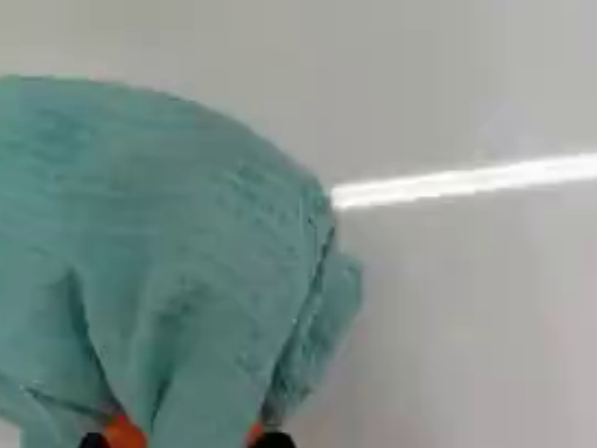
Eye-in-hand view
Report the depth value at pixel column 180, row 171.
6.0 inches
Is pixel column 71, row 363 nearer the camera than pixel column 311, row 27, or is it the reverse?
Pixel column 71, row 363
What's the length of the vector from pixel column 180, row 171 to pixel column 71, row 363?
2.6 inches
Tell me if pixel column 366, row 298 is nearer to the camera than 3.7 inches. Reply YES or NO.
NO
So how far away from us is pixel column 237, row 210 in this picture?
5.8 inches
